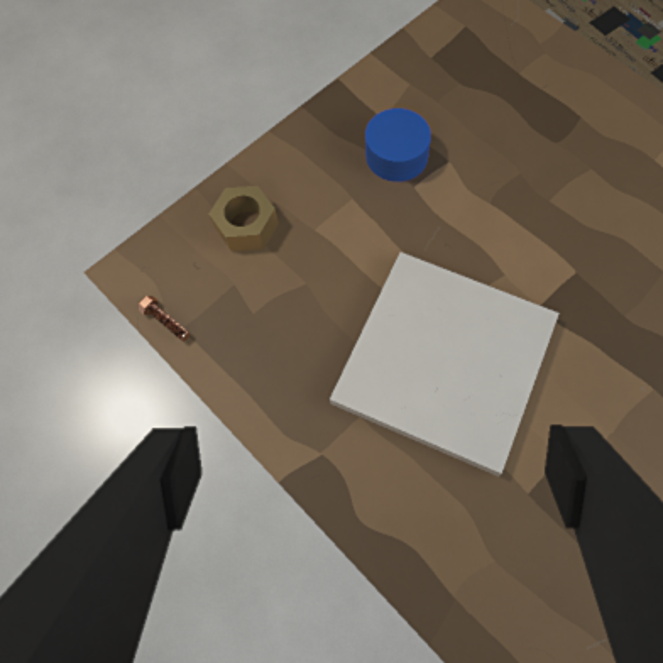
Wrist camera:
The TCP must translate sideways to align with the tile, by 39 millimeters right.
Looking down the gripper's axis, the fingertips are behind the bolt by 224 millimeters.
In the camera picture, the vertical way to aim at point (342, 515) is down.
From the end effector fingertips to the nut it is 287 millimeters.
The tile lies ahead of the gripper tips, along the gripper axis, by 203 millimeters.
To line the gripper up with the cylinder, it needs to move 15 millimeters right.
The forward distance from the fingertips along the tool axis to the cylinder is 290 millimeters.
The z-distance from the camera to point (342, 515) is 325 millimeters.
